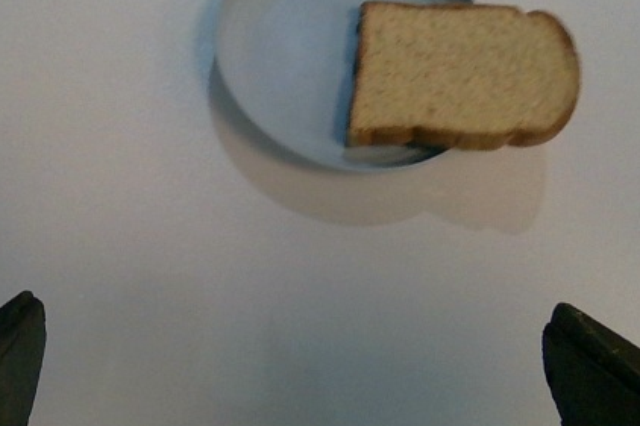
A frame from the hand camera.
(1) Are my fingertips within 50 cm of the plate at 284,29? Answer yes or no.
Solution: yes
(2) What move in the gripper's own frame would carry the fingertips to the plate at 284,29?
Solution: right: 2.7 cm, down: 4.8 cm, forward: 35.8 cm
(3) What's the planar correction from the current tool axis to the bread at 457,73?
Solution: right: 13.3 cm, down: 5.8 cm
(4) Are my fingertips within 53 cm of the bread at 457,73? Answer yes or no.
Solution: yes
